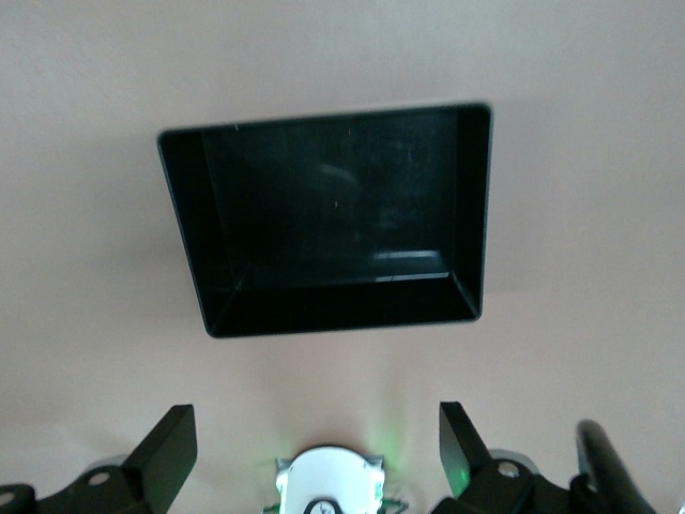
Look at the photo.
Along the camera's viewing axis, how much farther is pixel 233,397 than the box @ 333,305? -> 13.4 centimeters.
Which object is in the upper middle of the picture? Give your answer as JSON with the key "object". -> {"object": "black tray"}
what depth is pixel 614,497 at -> 9.1 centimeters.
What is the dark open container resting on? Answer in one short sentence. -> It is on a plain, pale surface.
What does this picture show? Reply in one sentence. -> An empty black rectangular tray sits on a plain pale surface, with parts of a gripper visible along the bottom edge.
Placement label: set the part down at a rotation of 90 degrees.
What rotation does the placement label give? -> 90 degrees
